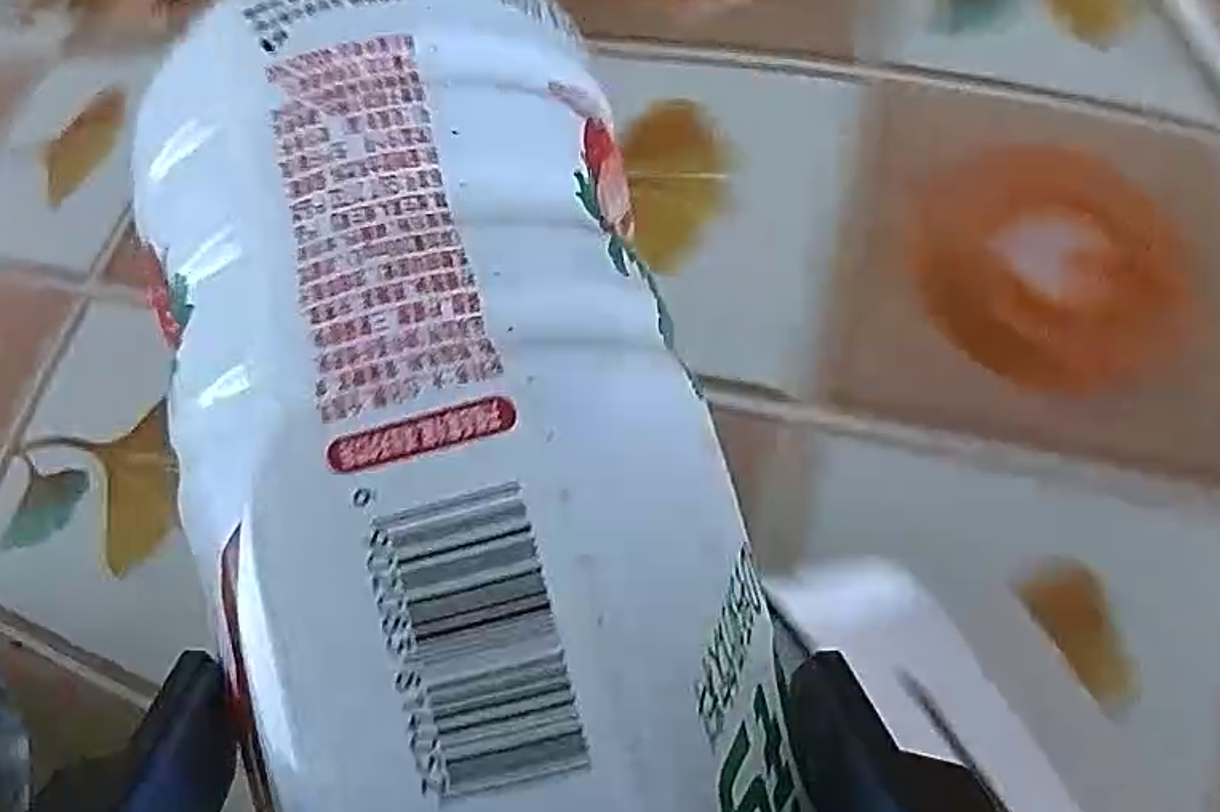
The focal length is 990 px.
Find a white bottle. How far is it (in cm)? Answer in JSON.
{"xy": [464, 528], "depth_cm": 9.4}
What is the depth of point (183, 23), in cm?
30.2
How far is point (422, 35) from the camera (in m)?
0.114
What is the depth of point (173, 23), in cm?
30.5
